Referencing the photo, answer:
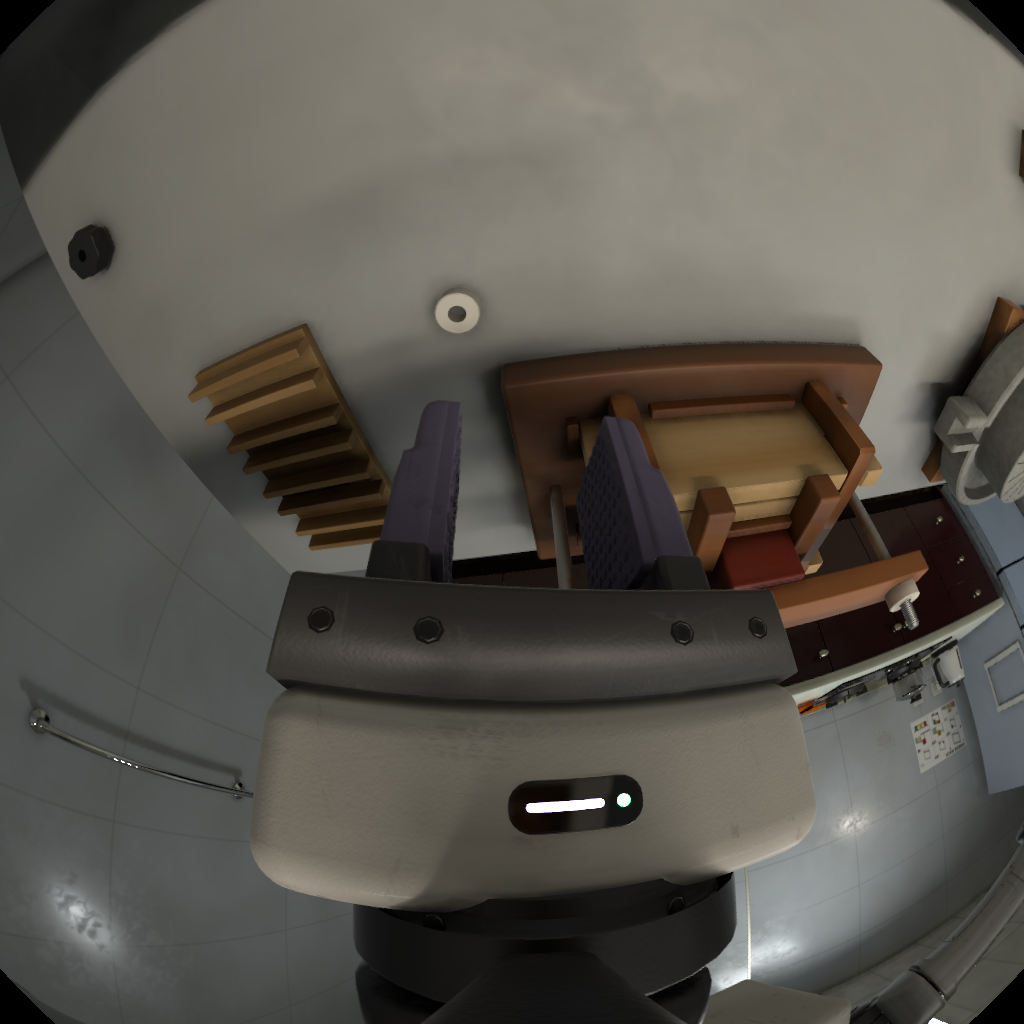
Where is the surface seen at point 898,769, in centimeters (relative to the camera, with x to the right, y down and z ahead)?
(194.1, 129.3, 112.1)

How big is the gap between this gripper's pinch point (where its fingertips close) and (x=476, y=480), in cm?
15.9

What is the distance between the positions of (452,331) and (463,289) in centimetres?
2.2

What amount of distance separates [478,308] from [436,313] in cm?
2.0

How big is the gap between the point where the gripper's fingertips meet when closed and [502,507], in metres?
0.180

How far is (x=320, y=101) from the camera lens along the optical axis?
10.0cm

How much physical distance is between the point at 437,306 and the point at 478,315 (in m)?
0.020

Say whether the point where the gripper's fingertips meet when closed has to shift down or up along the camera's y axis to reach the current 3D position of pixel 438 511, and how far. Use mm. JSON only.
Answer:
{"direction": "down", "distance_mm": 18}

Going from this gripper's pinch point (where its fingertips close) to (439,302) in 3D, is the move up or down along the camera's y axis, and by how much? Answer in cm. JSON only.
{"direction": "up", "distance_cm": 8.2}

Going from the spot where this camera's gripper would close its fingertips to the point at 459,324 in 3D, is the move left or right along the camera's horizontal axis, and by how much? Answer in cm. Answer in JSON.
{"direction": "left", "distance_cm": 3.0}

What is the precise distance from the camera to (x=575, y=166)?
13.4 centimetres

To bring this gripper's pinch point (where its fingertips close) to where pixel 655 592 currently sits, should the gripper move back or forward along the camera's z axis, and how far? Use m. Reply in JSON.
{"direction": "back", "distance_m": 0.059}

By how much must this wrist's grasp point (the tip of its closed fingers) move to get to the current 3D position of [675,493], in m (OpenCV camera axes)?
(0.068, 0.010, 0.043)

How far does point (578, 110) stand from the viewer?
0.113 m

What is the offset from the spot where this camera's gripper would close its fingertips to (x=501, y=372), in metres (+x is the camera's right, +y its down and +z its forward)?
(-0.010, -0.056, 0.081)

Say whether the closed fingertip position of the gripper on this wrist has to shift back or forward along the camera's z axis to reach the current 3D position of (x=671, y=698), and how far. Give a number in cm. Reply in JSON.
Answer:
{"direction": "back", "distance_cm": 7.0}

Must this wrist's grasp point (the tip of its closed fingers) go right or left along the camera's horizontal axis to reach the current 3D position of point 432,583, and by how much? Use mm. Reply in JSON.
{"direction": "left", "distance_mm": 17}

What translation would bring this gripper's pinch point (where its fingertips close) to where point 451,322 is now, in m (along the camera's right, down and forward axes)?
(-0.034, -0.074, 0.056)

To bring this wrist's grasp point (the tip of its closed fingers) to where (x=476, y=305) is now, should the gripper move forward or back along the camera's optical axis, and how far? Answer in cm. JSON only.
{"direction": "forward", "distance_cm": 5.0}

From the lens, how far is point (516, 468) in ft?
0.913
